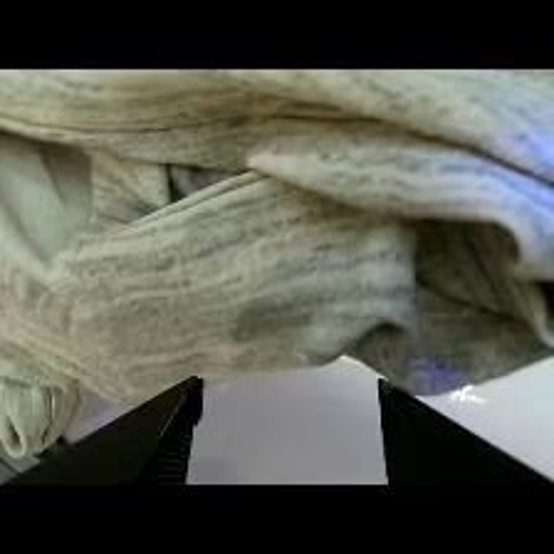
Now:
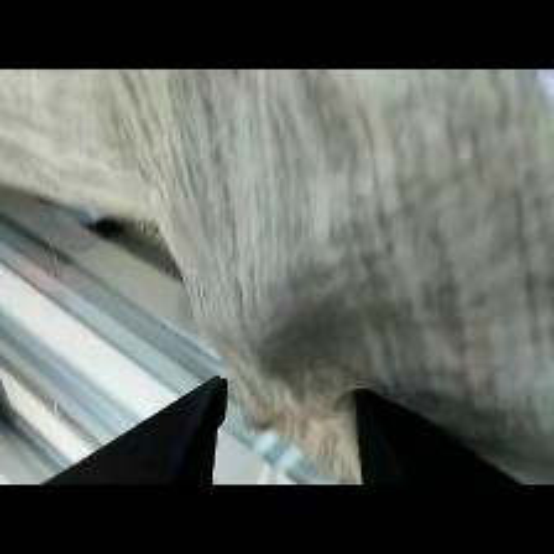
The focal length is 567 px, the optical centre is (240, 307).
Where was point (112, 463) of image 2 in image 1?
on the gripper
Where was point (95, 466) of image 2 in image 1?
on the gripper
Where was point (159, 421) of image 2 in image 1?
on the gripper
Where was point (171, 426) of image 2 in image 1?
on the gripper
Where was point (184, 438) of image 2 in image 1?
on the gripper
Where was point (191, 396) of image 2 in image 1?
on the gripper
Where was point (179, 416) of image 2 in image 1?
on the gripper
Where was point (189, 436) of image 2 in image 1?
on the gripper
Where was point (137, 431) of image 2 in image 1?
on the gripper
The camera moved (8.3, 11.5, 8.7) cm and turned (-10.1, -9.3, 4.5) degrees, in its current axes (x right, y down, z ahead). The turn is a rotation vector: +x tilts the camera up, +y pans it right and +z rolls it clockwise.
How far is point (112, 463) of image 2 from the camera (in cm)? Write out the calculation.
In image 1: it moves with the camera, so can't triangulate
Estimated depth ≈ 11.1 cm
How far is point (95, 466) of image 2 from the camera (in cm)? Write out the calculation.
In image 1: it moves with the camera, so can't triangulate
Estimated depth ≈ 11.0 cm
